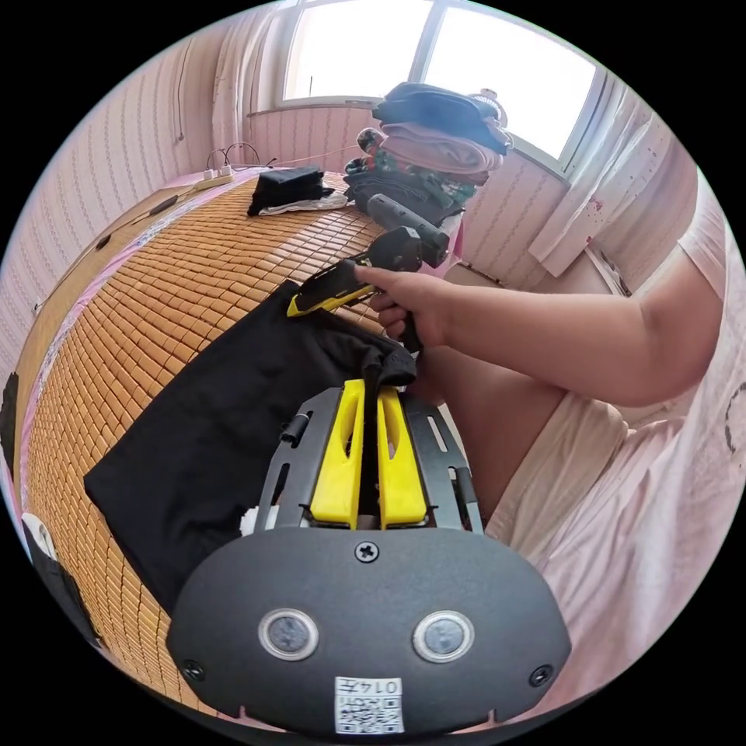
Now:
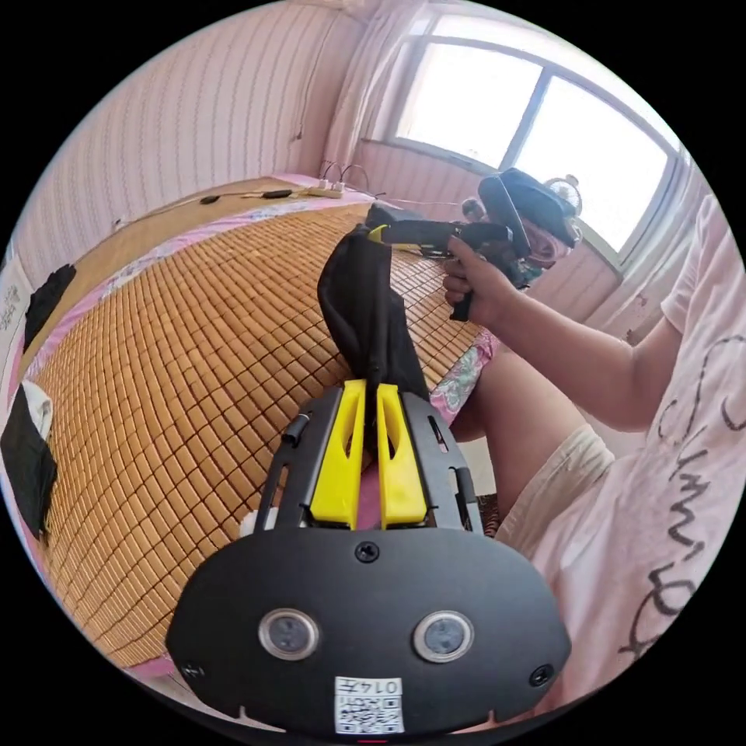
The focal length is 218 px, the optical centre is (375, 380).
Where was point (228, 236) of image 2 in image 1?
[115, 277]
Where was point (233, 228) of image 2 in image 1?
[121, 265]
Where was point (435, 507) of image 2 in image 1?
on the gripper
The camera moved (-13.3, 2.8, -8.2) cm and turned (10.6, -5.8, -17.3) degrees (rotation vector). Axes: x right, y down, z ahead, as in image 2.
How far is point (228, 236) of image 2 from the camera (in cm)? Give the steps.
Match in image 1: (115, 277)
Lens distortion: too large to triangulate
Depth ≈ 53.6 cm
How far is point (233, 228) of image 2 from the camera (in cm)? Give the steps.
Match in image 1: (121, 265)
Lens distortion: too large to triangulate
Depth ≈ 57.3 cm
